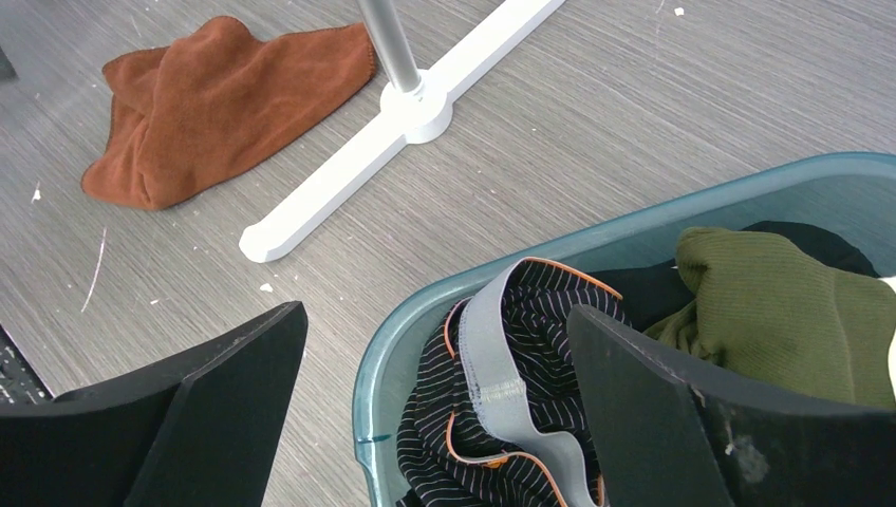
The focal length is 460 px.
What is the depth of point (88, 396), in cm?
7.3
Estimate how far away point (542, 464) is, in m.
0.225
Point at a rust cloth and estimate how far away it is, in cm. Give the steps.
Position in the image: (219, 95)
Endpoints: (193, 34), (248, 169)
Size in pixels = √((248 − 193)² + (169 − 34)²) = 146 px
True size ≈ 12.9 cm
Distance = focal length × true size / size in pixels = 460 × 12.9 / 146 = 40.6 cm
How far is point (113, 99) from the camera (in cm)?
44.5
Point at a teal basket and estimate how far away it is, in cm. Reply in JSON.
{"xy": [828, 190], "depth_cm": 25.5}
